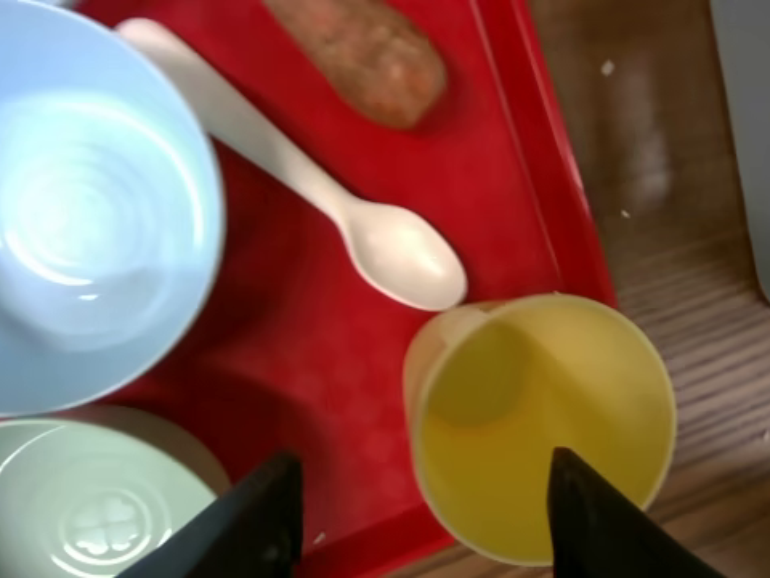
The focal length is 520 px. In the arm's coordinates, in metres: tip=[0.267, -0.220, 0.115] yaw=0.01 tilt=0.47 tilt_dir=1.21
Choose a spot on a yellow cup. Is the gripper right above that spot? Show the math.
Yellow cup: pixel (546, 421)
Spot straight below the gripper: (394, 412)
Error right in the picture ≈ 0.064 m
Error up in the picture ≈ -0.018 m
Picture right, in the arm's axes = (cos(yaw), sin(yaw)) = (cos(0.01), sin(0.01)) = (1.000, 0.010)
Picture up, in the arm's axes = (-sin(yaw), cos(yaw)) = (-0.010, 1.000)
Move = error right × picture right + error up × picture up = 0.064 × (1.000, 0.010) + (-0.018) × (-0.010, 1.000) = (0.064, -0.017) m
Goal = tip + move = (0.267, -0.220) + (0.064, -0.017) = (0.331, -0.237) m
Distance to move = √(0.064² + (-0.017)²) = 0.066 m
Lined up (within 0.02 m)? 0.066 ≥ 0.02, so no
